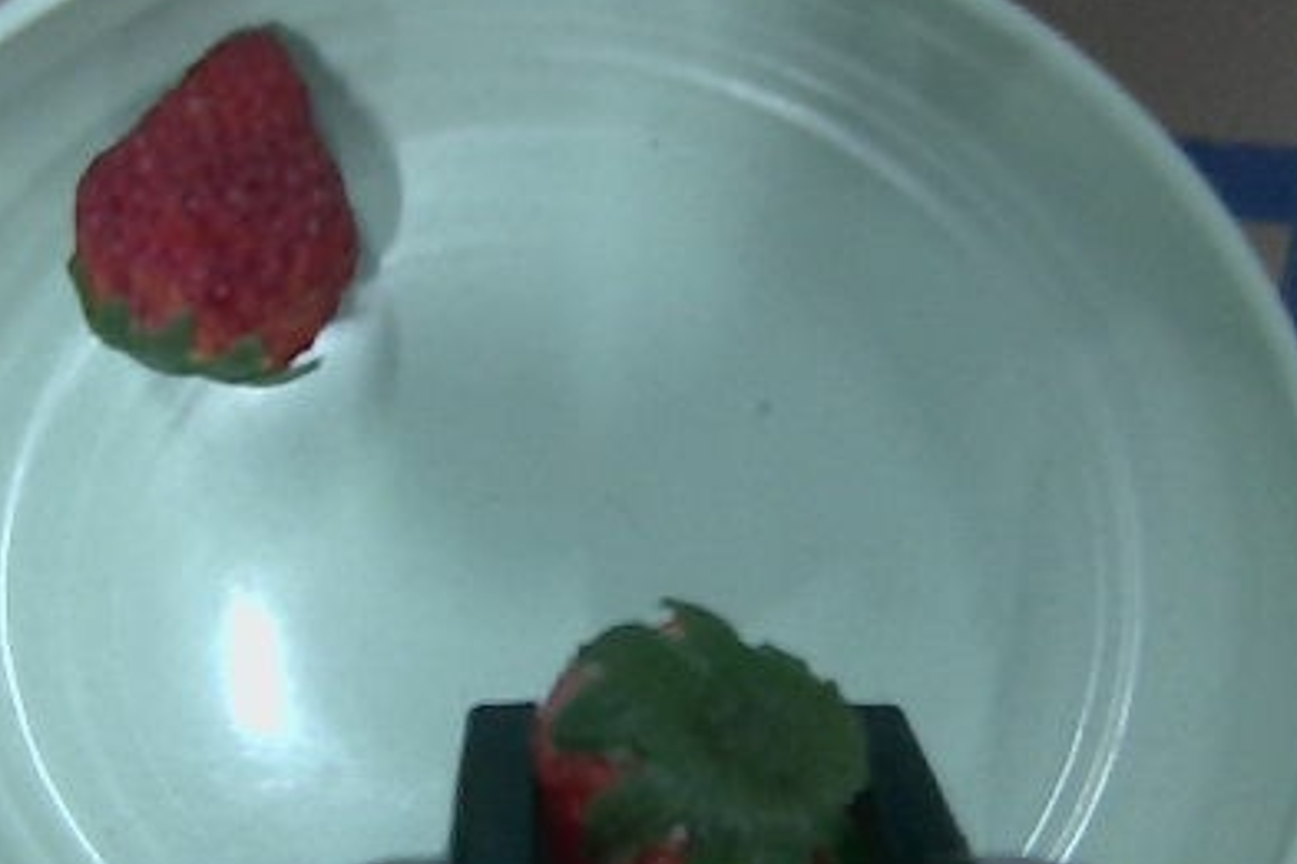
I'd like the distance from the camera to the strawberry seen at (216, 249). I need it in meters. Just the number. 0.16
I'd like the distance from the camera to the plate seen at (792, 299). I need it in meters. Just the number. 0.19
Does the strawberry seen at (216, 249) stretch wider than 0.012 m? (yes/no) yes
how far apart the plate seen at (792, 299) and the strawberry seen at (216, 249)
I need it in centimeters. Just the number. 7
